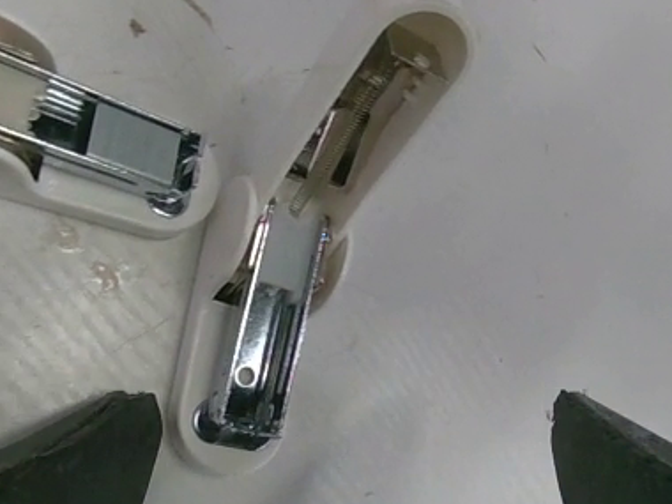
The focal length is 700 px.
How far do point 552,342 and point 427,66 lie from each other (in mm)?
124

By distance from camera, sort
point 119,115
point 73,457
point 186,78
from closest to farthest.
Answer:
1. point 73,457
2. point 119,115
3. point 186,78

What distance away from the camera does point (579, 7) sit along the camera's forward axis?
265 millimetres

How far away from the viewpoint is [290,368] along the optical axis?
15.7 centimetres

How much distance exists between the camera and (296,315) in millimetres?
158

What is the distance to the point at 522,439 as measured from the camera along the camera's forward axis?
21.0 centimetres

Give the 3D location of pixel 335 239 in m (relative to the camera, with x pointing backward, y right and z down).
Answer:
(-0.166, 0.000, -0.003)

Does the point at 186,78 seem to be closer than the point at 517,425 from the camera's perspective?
Yes

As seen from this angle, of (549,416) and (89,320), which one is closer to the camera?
(89,320)

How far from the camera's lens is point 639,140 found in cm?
27.0

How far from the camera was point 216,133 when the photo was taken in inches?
6.94

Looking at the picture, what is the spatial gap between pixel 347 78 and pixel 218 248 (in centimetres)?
5.2

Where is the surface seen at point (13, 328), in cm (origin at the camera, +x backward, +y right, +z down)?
(-14.3, -6.7, 1.6)

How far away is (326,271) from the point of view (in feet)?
0.539

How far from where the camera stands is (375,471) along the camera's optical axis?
7.10 inches

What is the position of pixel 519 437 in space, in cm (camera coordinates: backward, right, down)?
(-20.9, 5.7, 5.8)

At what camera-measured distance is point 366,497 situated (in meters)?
0.178

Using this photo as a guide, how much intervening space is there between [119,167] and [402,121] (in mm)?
58

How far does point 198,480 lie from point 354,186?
0.076m

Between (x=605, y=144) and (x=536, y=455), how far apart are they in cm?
11.9

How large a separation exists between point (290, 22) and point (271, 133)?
0.110 ft

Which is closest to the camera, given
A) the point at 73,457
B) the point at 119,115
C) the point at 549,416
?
the point at 73,457

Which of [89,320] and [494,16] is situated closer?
[89,320]
